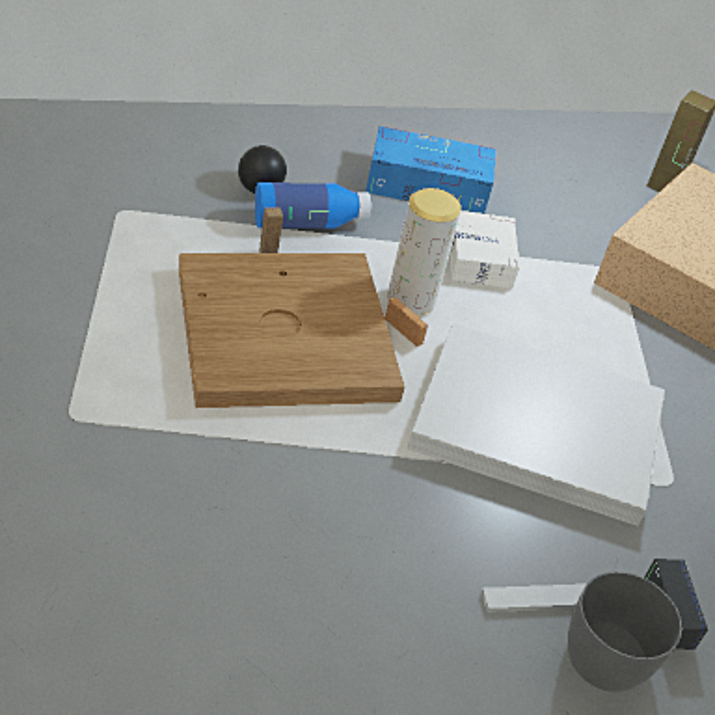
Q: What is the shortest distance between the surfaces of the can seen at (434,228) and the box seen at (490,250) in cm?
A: 3.6
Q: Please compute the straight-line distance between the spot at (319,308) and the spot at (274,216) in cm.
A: 11.7
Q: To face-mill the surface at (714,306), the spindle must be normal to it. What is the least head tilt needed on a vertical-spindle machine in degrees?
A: 90
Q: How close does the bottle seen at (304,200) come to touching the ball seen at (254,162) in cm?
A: 1.1
